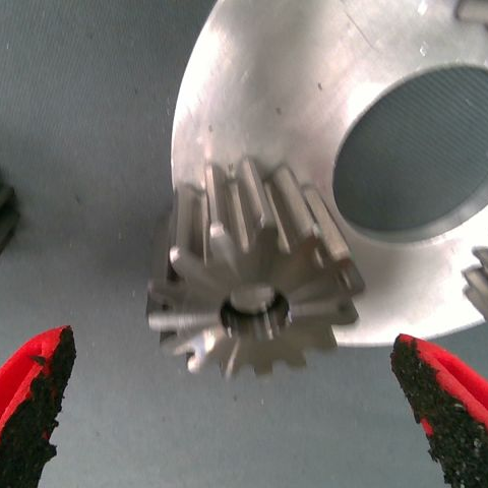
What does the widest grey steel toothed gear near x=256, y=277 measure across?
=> Roughly 4.6 centimetres
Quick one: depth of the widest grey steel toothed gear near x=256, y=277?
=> Roughly 8.5 centimetres
